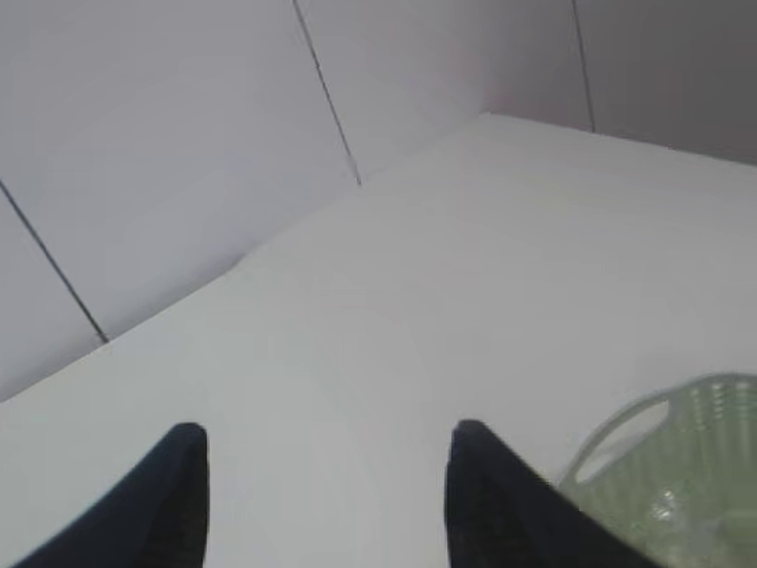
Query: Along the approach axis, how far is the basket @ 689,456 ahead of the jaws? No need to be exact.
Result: approx. 0.23 meters
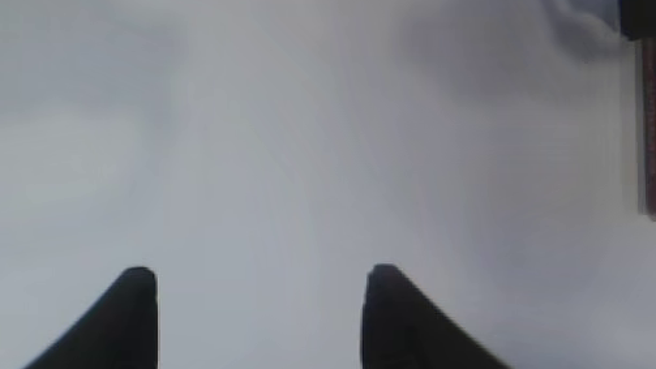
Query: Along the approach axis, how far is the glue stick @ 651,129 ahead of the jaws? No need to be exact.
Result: approx. 0.20 meters
